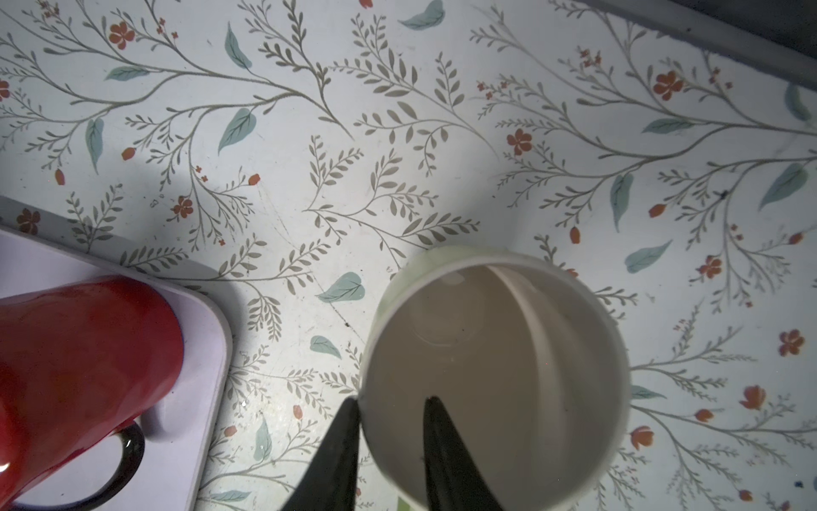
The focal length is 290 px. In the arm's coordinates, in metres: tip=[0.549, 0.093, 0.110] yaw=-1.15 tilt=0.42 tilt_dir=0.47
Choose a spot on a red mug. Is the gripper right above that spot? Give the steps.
Red mug: at (92, 346)
Going straight down, the gripper lands at: (390, 413)
Offset right in the picture ≈ -0.150 m
Offset up in the picture ≈ 0.003 m
Picture right, in the arm's axes = (cos(yaw), sin(yaw)) = (cos(-1.15), sin(-1.15)) = (0.408, -0.913)
Picture up, in the arm's axes = (-sin(yaw), cos(yaw)) = (0.913, 0.408)
Move = offset right × picture right + offset up × picture up = -0.150 × (0.408, -0.913) + 0.003 × (0.913, 0.408) = (-0.058, 0.138) m
New position = tip + move = (0.549, 0.093) + (-0.058, 0.138) = (0.491, 0.231) m
Length of the move = √((-0.058)² + 0.138²) = 0.150 m
Lined up (within 0.02 m)? 0.150 ≥ 0.02, so no
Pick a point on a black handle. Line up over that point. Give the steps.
Black handle: at (132, 437)
Going straight down, the gripper lands at: (390, 413)
Offset right in the picture ≈ -0.171 m
Offset up in the picture ≈ -0.069 m
Picture right, in the arm's axes = (cos(yaw), sin(yaw)) = (cos(-1.15), sin(-1.15)) = (0.408, -0.913)
Picture up, in the arm's axes = (-sin(yaw), cos(yaw)) = (0.913, 0.408)
Move = offset right × picture right + offset up × picture up = -0.171 × (0.408, -0.913) + (-0.069) × (0.913, 0.408) = (-0.133, 0.128) m
New position = tip + move = (0.549, 0.093) + (-0.133, 0.128) = (0.416, 0.221) m
Length of the move = √((-0.133)² + 0.128²) = 0.185 m
Lined up already (within 0.02 m)? 0.185 ≥ 0.02, so no
